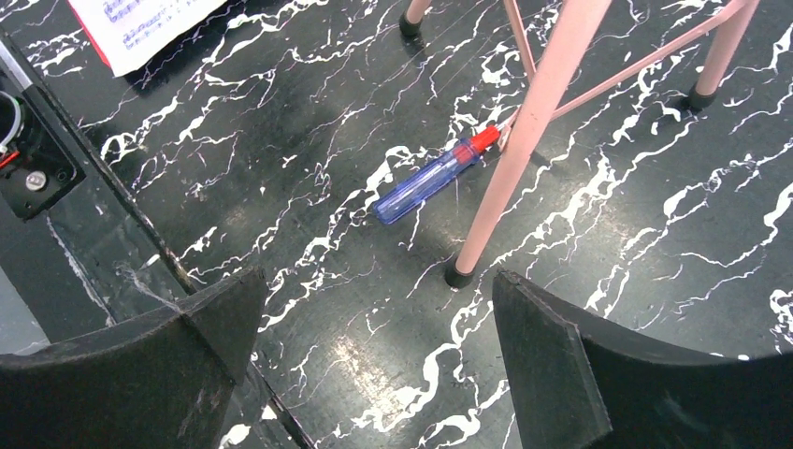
the leg seen at <560, 58> left or right of hand - Right
forward reach from the fingertips to the screwdriver - 0.160 metres
the screwdriver lateral position vs fingertips - Right by 0.043 metres
axial distance tip to the leg seen at <560, 58> - 0.060 metres
